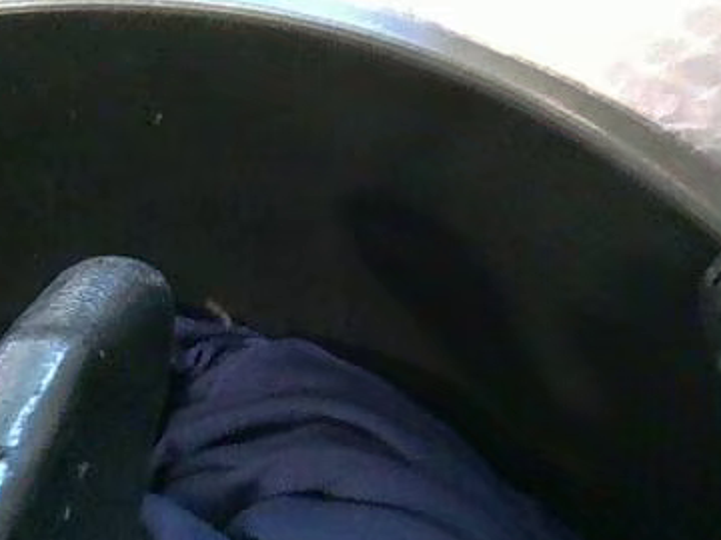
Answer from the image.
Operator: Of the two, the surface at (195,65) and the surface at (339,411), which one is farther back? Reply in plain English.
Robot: The more distant is the surface at (339,411).
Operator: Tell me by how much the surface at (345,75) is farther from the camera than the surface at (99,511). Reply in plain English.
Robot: 3.1 in behind.
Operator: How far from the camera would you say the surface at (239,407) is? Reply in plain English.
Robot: Estimated at 8.3 in.
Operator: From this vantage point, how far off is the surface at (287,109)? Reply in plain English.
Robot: 6.6 in, roughly.
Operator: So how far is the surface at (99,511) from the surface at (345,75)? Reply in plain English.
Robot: About 3.9 in.
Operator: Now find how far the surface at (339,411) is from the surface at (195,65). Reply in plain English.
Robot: approx 3.6 in
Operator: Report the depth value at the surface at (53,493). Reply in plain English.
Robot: Looks like 2.6 in.
